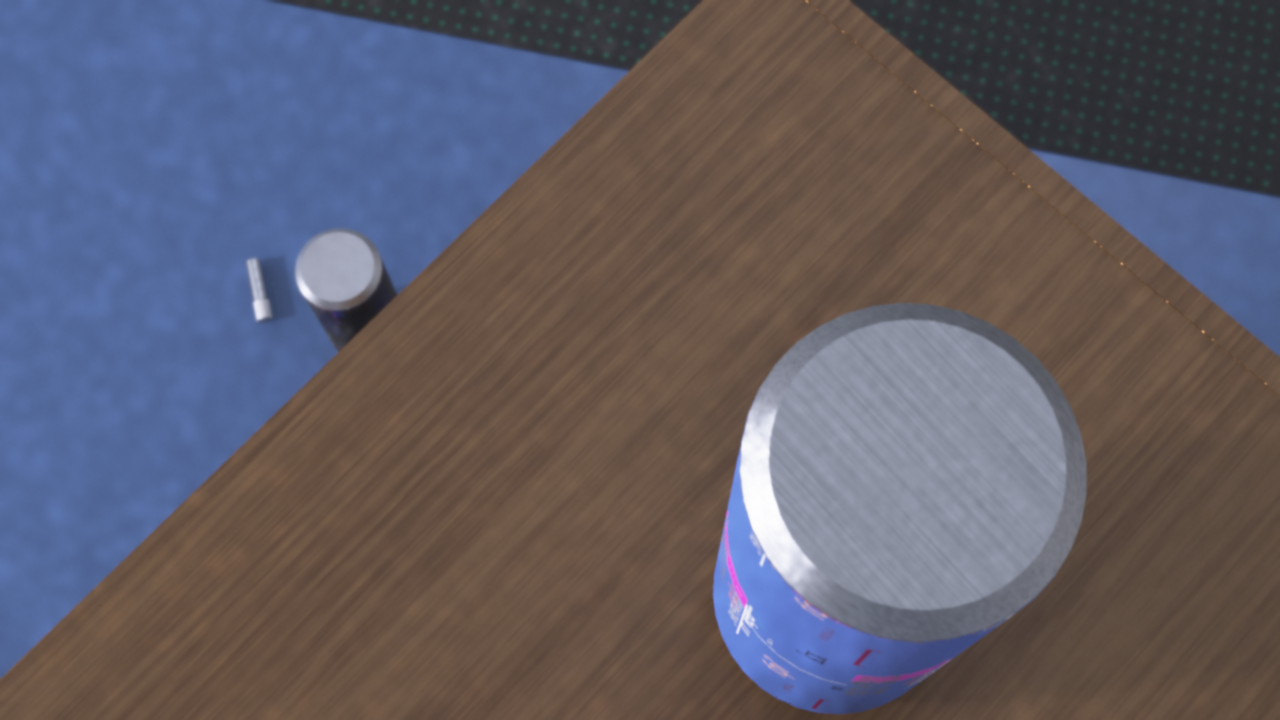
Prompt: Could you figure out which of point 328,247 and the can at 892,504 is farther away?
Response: point 328,247

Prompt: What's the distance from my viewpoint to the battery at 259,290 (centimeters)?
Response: 120.9 centimeters

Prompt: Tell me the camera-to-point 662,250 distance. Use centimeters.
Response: 41.9 centimeters

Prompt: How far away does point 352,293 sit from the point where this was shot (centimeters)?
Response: 107.8 centimeters

